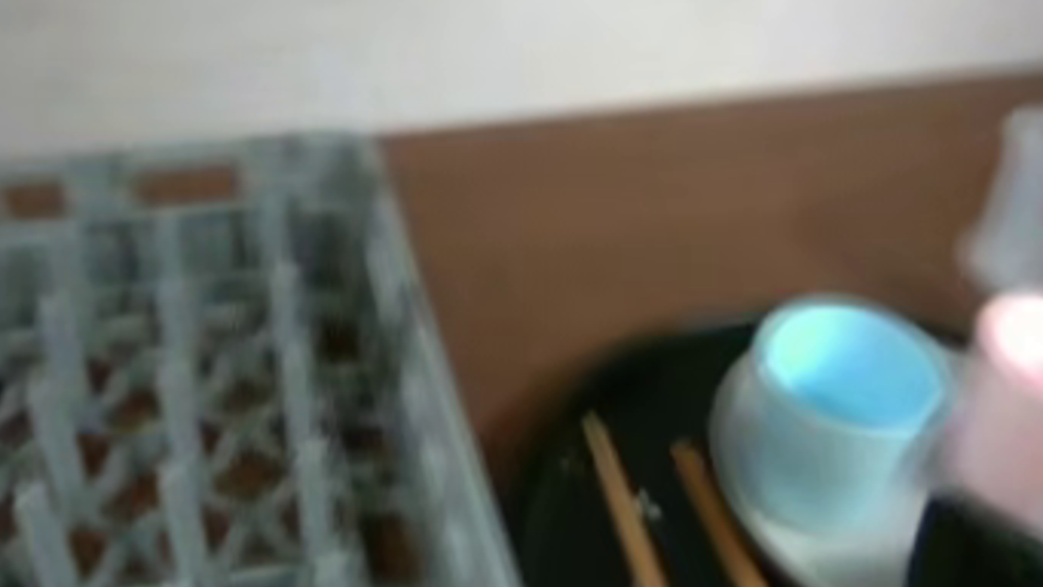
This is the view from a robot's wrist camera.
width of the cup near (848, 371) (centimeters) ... 7.4
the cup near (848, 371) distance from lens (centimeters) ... 46.9
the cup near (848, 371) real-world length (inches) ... 4.1
